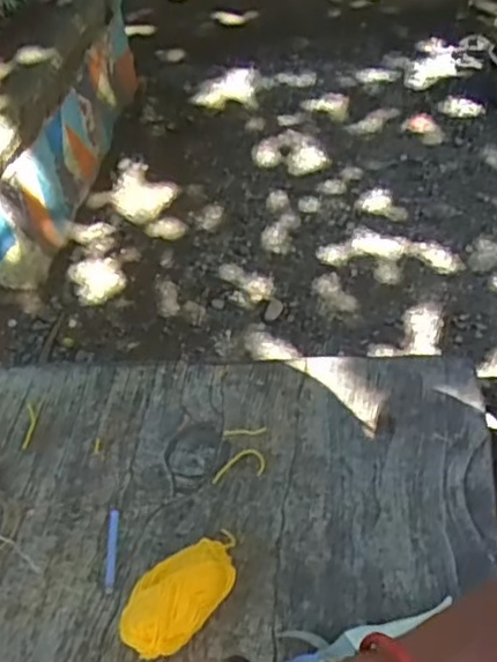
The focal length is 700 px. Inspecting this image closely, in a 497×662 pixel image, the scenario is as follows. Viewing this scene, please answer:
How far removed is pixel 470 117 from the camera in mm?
2500

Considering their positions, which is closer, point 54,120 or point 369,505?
point 369,505

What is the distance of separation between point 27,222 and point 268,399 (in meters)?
1.317

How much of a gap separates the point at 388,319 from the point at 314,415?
3.755ft

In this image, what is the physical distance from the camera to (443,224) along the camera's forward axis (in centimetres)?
210.7

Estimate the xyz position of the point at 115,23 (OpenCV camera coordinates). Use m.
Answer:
(-0.452, -1.039, 2.376)

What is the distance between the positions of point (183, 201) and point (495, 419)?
1.209 meters

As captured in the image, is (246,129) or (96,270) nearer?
(96,270)

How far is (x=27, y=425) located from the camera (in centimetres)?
82.6

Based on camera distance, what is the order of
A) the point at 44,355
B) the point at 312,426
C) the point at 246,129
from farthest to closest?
the point at 246,129 → the point at 44,355 → the point at 312,426

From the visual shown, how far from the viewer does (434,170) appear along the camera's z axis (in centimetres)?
232.1

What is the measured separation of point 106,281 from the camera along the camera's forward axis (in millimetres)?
2058

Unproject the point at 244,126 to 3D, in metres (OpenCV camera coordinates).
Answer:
(-0.015, -0.737, 2.537)

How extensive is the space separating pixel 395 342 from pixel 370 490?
45.53 inches

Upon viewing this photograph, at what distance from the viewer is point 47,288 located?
2.047 meters

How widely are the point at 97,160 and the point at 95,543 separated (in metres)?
1.860

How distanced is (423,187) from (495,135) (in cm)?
41.7

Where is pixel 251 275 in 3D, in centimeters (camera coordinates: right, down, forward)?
(0.8, -16.1, 204.1)

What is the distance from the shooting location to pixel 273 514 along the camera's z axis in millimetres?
700

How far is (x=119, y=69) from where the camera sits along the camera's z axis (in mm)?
2477

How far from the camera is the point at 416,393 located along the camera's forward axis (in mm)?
777

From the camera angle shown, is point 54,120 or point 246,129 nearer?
point 54,120

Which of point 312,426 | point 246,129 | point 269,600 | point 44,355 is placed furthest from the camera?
point 246,129
